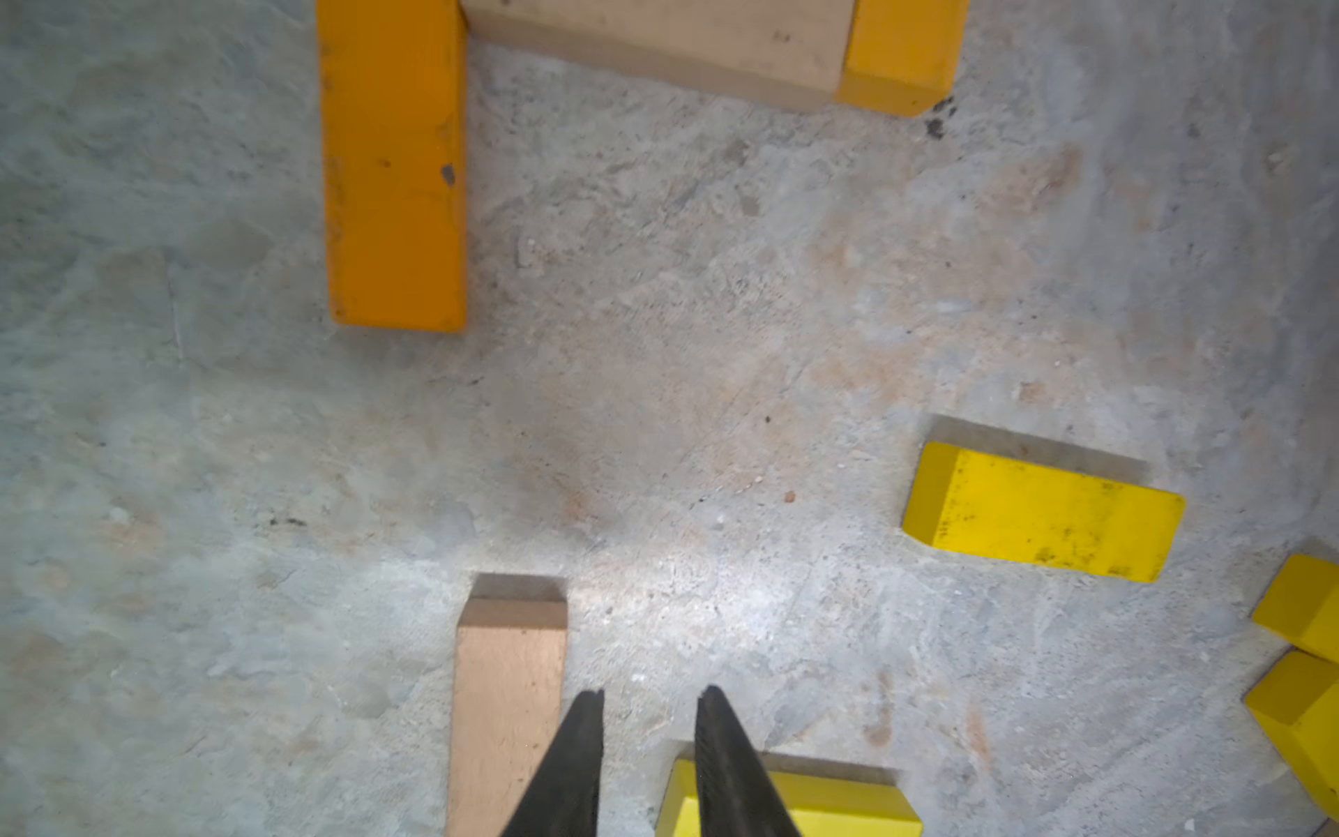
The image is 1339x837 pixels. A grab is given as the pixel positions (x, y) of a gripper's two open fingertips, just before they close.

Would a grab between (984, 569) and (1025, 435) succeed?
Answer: Yes

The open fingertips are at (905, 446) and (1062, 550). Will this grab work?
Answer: No

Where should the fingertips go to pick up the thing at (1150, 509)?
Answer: [[1007, 584], [1059, 430]]

